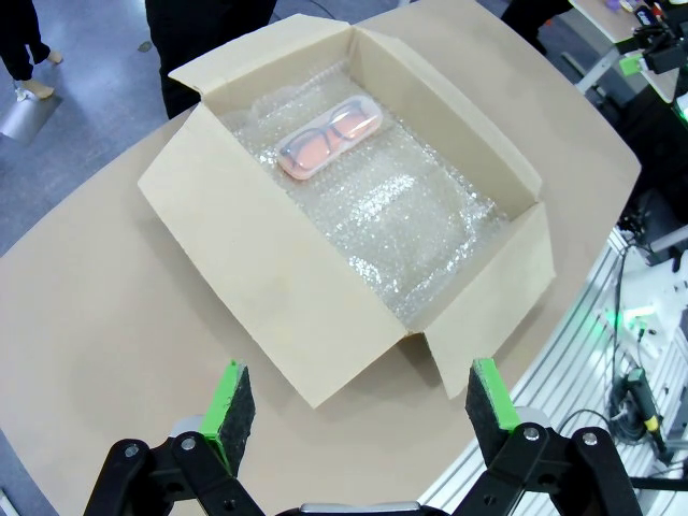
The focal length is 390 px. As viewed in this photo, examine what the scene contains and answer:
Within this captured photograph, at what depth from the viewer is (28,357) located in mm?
362

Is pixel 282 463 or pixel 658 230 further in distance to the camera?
pixel 658 230

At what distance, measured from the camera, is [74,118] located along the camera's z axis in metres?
1.397

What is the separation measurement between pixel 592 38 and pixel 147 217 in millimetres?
3420

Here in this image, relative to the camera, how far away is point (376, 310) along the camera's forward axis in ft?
1.210

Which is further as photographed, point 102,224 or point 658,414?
point 658,414

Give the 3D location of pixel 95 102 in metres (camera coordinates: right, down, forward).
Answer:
(-1.153, -0.748, 1.440)

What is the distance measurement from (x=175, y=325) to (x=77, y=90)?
1.746 m

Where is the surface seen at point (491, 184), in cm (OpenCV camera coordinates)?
(20.3, -10.9, 50.2)

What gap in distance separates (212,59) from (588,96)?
8.143 feet

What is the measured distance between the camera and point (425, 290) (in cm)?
47.3

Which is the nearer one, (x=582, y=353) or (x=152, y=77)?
(x=582, y=353)

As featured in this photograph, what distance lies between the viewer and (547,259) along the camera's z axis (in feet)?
1.573

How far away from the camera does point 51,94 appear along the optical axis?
1333 millimetres

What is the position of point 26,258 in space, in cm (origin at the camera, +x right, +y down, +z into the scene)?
(-42.1, -0.7, 39.5)

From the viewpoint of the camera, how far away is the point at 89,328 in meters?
0.393

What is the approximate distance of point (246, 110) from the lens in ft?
1.566

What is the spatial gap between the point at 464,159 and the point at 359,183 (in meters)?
0.152

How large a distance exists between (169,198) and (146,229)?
0.063m

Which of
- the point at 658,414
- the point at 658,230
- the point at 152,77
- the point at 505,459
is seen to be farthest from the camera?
the point at 658,230

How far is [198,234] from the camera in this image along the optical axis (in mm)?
407

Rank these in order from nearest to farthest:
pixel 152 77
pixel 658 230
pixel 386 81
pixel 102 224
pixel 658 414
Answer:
pixel 102 224 → pixel 386 81 → pixel 658 414 → pixel 152 77 → pixel 658 230

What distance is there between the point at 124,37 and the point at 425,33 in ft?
5.827
